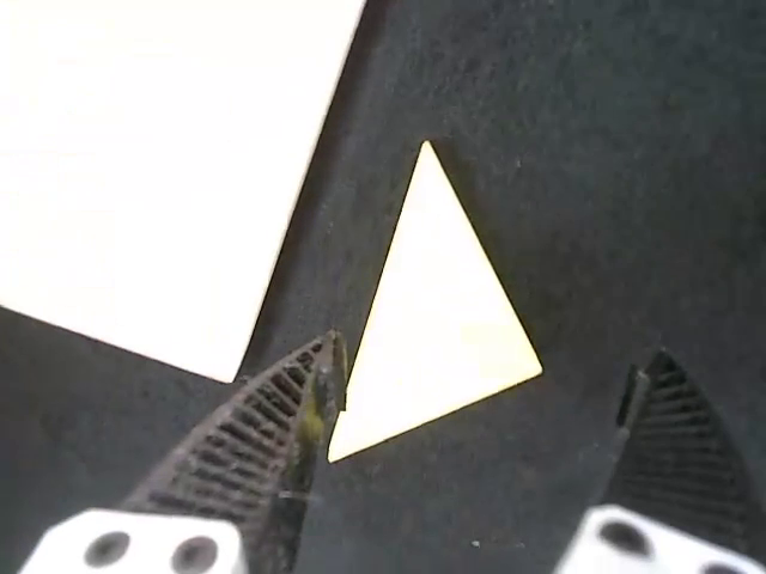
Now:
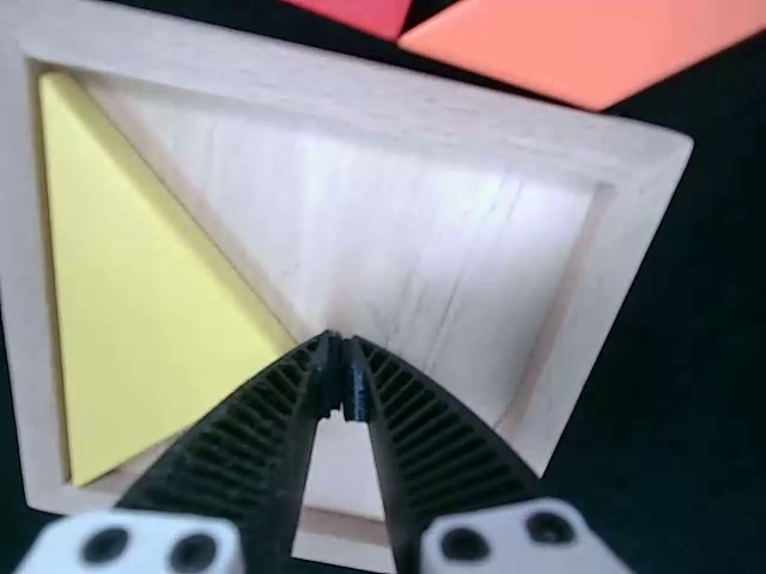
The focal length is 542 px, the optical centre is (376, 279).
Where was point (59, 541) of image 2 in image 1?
on the gripper
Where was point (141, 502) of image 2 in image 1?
on the gripper
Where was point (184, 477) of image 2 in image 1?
on the gripper
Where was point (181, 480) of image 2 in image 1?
on the gripper
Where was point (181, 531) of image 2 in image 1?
on the gripper
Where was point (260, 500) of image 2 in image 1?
on the gripper
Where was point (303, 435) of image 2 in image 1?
on the gripper
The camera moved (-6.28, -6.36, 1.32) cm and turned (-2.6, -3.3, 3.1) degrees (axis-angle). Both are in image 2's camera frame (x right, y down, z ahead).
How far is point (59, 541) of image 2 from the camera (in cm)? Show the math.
Same point in image 1: it moves with the camera, so can't triangulate
Depth ~ 7.3 cm
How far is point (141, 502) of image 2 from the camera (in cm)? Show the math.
Same point in image 1: it moves with the camera, so can't triangulate
Depth ~ 8.5 cm
